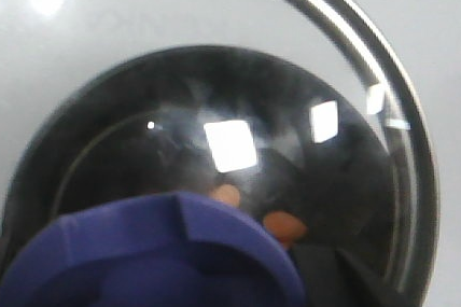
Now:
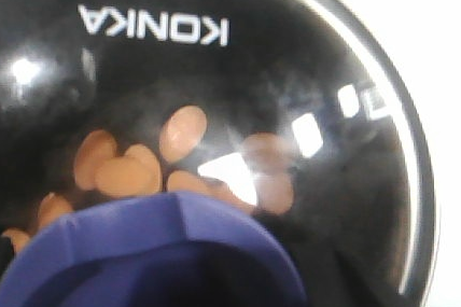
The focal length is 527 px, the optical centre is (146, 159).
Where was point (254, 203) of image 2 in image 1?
hidden
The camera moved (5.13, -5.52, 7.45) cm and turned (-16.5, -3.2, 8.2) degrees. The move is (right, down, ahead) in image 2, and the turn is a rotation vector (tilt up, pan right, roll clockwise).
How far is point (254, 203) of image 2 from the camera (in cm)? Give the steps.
In image 1: hidden, so can't triangulate
Depth ≈ 16.9 cm
